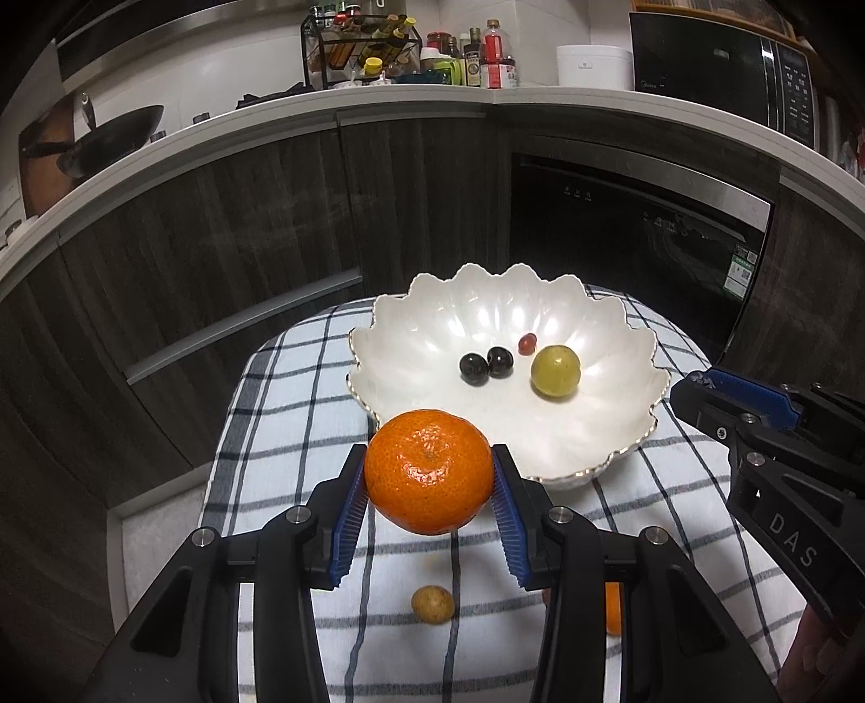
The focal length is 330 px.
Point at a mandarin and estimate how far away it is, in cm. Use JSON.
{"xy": [427, 464], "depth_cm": 9.7}
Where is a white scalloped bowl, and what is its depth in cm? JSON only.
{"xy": [406, 357], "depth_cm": 34.0}
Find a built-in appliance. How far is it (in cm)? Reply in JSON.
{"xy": [668, 235], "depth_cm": 44.2}
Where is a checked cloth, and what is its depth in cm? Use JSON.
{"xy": [292, 423], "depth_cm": 30.2}
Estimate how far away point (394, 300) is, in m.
0.349
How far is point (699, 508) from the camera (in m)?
0.193
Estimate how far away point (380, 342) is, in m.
0.322
